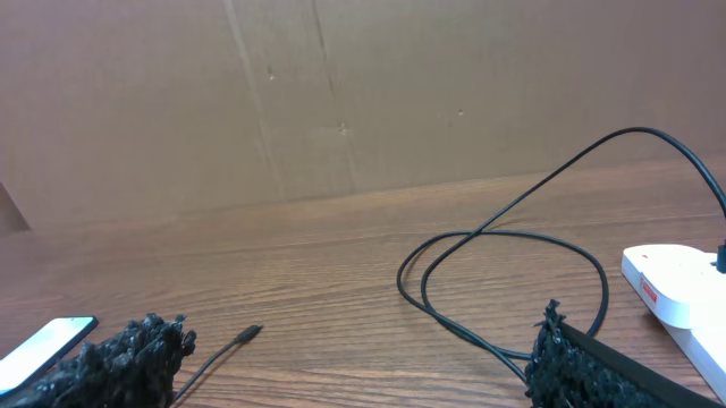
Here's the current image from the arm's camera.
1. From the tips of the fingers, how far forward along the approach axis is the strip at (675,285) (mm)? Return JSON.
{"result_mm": 141}
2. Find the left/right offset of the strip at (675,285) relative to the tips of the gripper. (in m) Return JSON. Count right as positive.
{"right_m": 0.223}
